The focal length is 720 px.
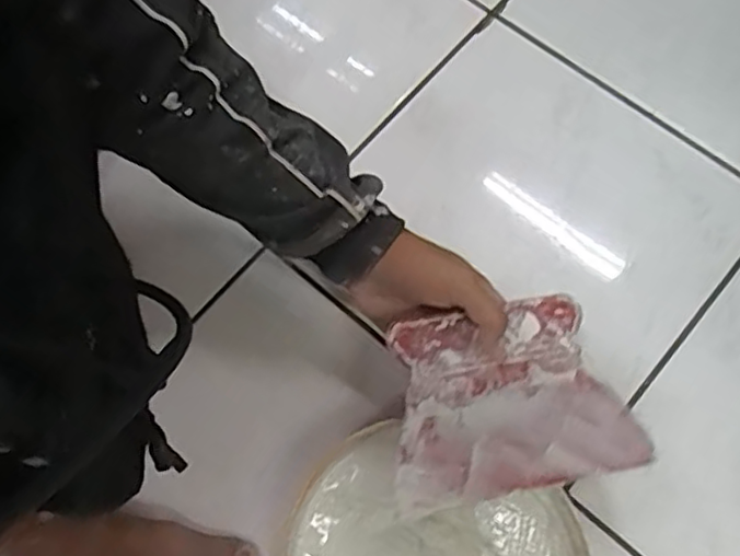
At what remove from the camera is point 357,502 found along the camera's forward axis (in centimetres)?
50.4

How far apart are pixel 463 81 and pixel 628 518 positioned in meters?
0.39

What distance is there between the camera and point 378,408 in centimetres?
54.9

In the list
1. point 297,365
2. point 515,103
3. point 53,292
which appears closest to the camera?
point 53,292

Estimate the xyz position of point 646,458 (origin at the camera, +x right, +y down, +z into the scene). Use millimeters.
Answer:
(179, 116, 465)

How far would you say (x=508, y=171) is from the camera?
2.070ft

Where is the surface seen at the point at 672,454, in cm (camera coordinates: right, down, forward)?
(22.4, 13.1, 53.3)

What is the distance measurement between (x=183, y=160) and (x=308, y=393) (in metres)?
0.21

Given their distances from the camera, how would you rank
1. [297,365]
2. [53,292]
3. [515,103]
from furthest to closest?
[515,103] > [297,365] > [53,292]

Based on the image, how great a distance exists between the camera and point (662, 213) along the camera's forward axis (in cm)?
60.4

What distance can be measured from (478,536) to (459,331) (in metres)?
0.15

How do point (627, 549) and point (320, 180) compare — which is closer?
point (320, 180)

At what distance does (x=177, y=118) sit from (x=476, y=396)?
0.830ft

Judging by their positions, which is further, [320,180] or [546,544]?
[546,544]

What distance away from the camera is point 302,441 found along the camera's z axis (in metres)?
0.55

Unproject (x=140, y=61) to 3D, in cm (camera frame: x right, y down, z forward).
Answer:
(-12.6, -11.9, 39.6)

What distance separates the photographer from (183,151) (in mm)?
431

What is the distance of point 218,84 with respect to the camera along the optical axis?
41.6 centimetres

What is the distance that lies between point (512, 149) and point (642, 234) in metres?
0.13

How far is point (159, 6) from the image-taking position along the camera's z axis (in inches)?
15.45

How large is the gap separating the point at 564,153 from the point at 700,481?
0.935 ft

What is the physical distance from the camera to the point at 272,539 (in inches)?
20.83
